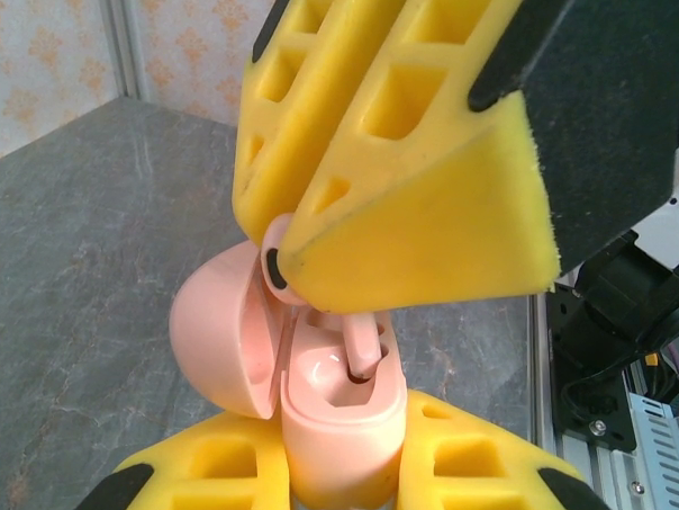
Measured from the camera, the pink charging case at (343, 422) is 62 mm away.
The depth at the surface at (35, 29) is 609 mm.
The surface at (219, 349) is at a depth of 61 mm.
Ranking the surface at (580, 356) and the surface at (586, 5) by depth, the farther comes out as the surface at (580, 356).
